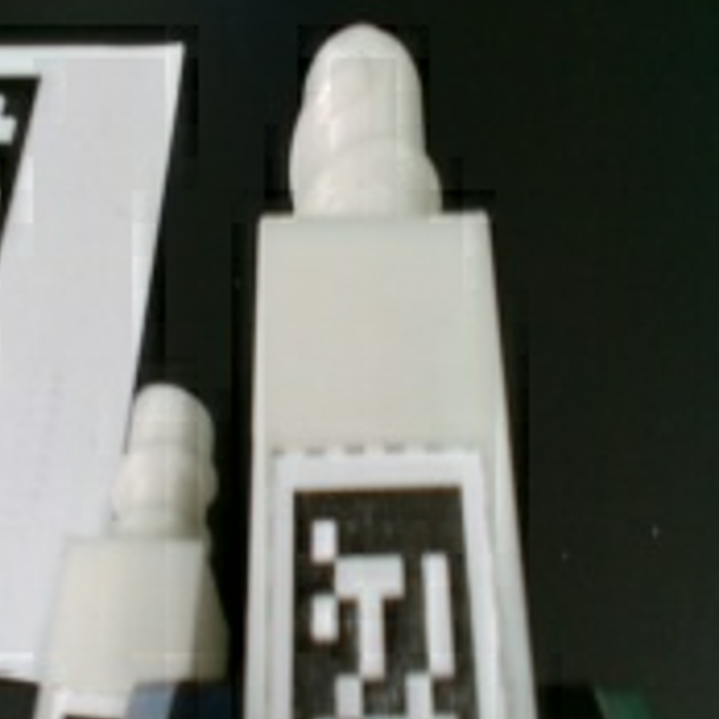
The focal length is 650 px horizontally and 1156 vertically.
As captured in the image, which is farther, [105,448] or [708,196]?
[708,196]

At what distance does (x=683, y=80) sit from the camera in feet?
0.700

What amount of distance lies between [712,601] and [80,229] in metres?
0.184

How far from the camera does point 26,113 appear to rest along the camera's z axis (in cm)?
21.7

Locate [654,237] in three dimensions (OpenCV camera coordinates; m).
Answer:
(0.085, -0.020, 0.193)

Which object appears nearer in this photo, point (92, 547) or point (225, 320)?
point (92, 547)

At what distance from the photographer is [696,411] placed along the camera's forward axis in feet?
0.572

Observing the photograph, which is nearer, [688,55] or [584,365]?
[584,365]

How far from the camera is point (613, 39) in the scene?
0.220 metres

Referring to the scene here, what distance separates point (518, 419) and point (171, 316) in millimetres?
99

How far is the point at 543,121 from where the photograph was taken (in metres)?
0.209

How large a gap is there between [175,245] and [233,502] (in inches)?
2.12

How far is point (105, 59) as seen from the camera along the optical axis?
8.84 inches

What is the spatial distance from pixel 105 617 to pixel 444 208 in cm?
11.7

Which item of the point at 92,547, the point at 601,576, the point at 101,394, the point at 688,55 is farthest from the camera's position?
the point at 688,55

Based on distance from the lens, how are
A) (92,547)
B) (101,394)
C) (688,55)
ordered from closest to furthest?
(92,547) < (101,394) < (688,55)

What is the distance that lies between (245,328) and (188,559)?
0.061m

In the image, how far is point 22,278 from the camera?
0.194m

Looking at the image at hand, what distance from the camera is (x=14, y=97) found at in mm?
220

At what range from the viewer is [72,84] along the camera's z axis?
22.1 centimetres

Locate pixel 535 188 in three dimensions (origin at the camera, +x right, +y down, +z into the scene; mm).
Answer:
(53, -29, 200)

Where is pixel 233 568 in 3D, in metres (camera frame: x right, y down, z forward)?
(-0.032, 0.030, 0.163)
